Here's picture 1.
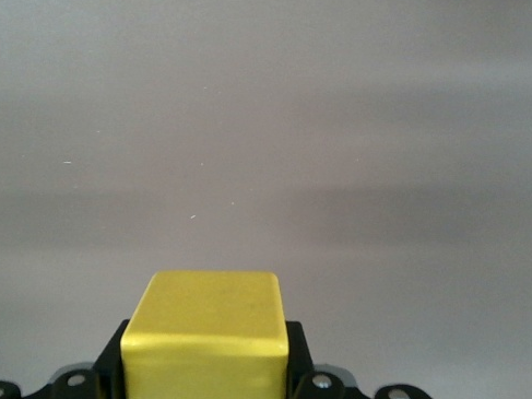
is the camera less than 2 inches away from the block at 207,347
no
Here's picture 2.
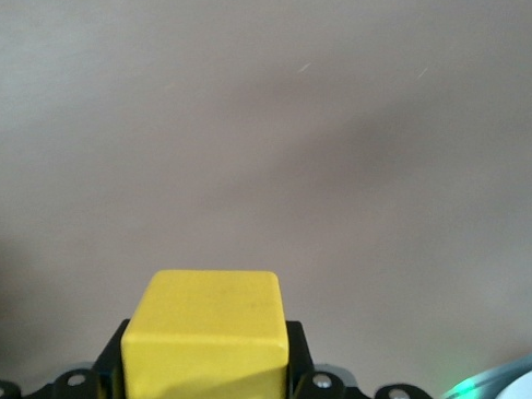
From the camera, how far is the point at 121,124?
About 16.0 inches.
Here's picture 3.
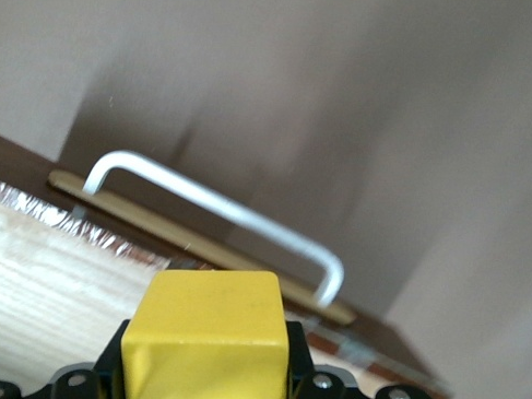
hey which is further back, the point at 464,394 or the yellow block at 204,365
The point at 464,394, I'd say.
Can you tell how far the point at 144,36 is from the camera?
About 14.1 inches.
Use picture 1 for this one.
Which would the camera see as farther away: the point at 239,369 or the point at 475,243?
Farther: the point at 475,243
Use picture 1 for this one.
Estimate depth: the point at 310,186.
I'd say 15.2 inches.
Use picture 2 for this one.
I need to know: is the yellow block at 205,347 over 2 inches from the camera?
yes
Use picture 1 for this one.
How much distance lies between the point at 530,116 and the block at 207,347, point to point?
I'd say 14.2 inches.
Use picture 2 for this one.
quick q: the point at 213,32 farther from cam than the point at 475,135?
no
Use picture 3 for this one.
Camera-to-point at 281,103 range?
I'd say 15.2 inches.
